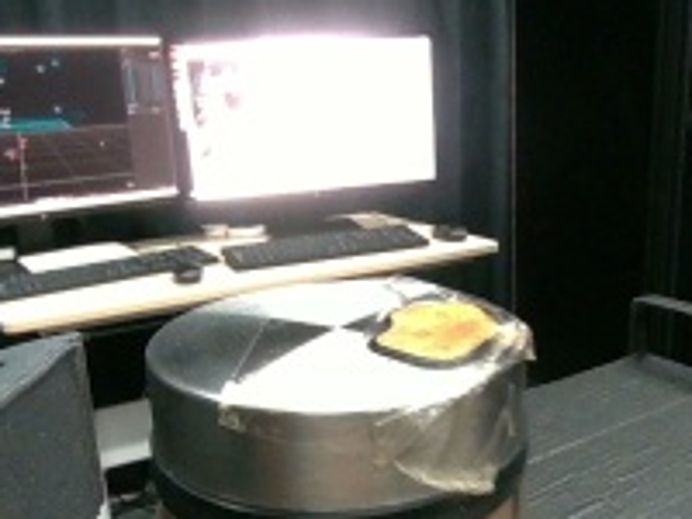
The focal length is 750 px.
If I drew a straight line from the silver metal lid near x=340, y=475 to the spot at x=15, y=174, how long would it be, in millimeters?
1968
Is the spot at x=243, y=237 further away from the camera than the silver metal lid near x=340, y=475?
Yes
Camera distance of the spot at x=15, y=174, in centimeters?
187.1
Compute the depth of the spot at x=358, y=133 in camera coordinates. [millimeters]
1994
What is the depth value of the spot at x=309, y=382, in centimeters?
9.1
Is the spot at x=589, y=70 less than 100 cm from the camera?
No
